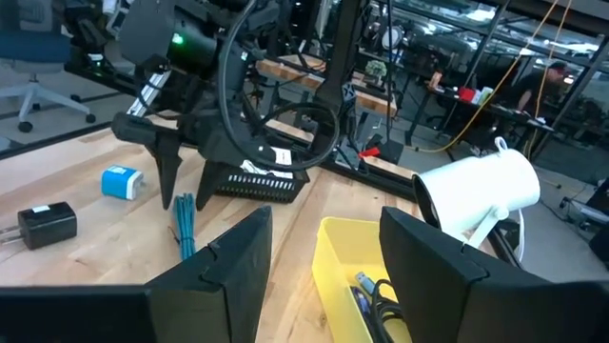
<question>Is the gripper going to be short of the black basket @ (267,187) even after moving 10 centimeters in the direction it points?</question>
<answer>Yes</answer>
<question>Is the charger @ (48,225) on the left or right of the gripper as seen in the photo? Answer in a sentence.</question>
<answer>To grasp the charger @ (48,225), the jaws have to slide left.</answer>
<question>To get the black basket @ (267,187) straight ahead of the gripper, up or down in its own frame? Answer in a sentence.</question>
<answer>To aim directly at the black basket @ (267,187), the end effector must shift, in its own frame, down.</answer>
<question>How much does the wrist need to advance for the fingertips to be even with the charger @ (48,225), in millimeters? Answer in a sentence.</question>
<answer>In the pointing direction, the distance still to close between the jaws and the charger @ (48,225) is 160 millimeters.</answer>
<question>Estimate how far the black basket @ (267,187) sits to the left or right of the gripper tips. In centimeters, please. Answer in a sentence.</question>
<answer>The lateral offset of the black basket @ (267,187) from the gripper fingertips is 6.3 centimeters to the left.</answer>
